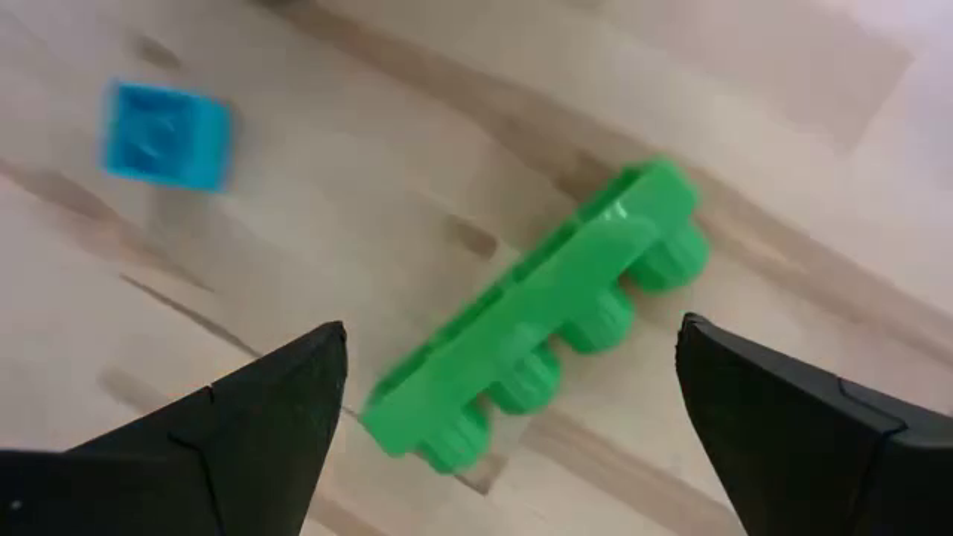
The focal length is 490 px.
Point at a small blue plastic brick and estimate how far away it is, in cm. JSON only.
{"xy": [170, 125], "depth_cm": 17.1}
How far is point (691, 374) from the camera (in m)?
0.098
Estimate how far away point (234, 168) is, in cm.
19.3
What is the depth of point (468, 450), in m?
0.162
